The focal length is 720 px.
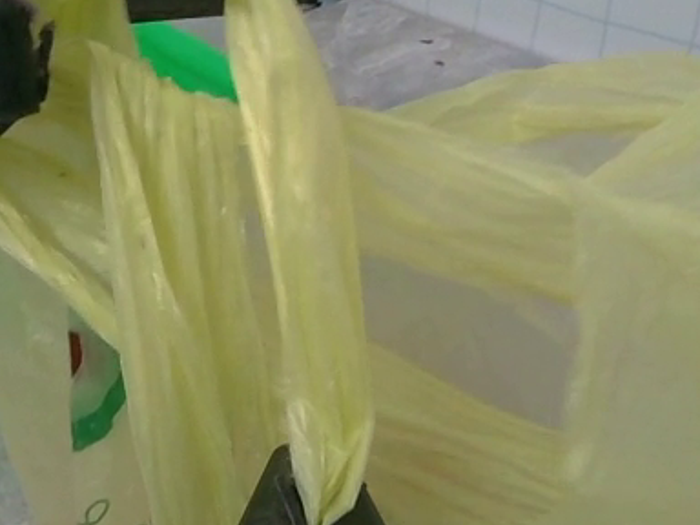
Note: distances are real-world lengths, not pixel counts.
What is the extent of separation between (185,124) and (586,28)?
0.628 metres

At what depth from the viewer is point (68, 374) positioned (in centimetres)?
14.5

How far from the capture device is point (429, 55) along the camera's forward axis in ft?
2.210

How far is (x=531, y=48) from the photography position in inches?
27.95

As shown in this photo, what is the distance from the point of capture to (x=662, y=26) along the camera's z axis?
1.968 feet

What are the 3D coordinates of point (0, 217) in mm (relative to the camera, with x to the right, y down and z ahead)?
(-62, -8, 123)

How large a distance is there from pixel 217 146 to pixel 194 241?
1.5 centimetres

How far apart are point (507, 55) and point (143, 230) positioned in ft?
2.024

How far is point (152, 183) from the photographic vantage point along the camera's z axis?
106mm

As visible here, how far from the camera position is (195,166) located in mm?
106

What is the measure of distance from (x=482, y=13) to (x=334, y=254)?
27.93 inches

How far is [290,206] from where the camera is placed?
94mm

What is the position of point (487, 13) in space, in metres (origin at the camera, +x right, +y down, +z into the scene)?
(0.141, -0.257, 0.735)

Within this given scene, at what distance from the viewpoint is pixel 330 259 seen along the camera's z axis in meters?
0.093

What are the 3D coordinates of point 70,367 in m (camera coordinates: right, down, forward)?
(-0.058, 0.022, 0.144)

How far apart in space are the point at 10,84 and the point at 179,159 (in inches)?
1.22

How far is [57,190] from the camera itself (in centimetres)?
12.3

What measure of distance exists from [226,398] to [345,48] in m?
0.636
